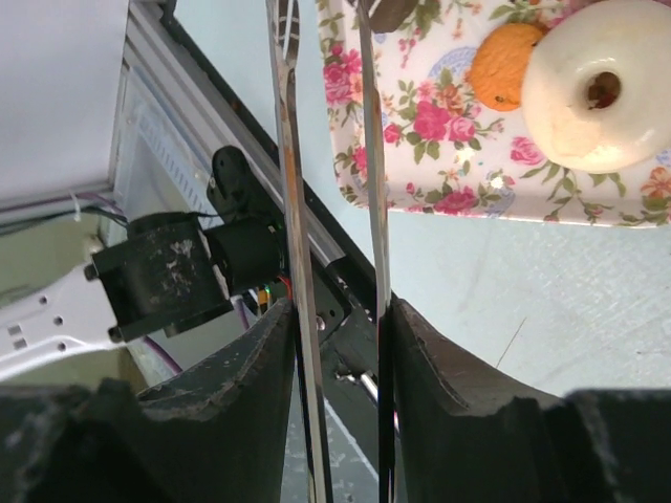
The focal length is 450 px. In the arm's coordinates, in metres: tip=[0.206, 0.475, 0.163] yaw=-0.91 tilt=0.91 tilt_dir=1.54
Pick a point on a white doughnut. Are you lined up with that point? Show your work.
White doughnut: at (628, 39)
Going straight down, the gripper lands at: (522, 220)
Error right in the picture ≈ 0.039 m
Error up in the picture ≈ 0.085 m
Picture right, in the arm's axes = (cos(yaw), sin(yaw)) = (cos(-0.91), sin(-0.91)) = (0.614, -0.790)
Picture up, in the arm's axes = (-sin(yaw), cos(yaw)) = (0.790, 0.614)
Move = error right × picture right + error up × picture up = 0.039 × (0.614, -0.790) + 0.085 × (0.790, 0.614) = (0.091, 0.021) m
Target = tip + move = (0.206, 0.475) + (0.091, 0.021) = (0.297, 0.496) m
Distance to move = √(0.091² + 0.021²) = 0.093 m
Lined up (within 0.02 m)? 0.093 ≥ 0.02, so no
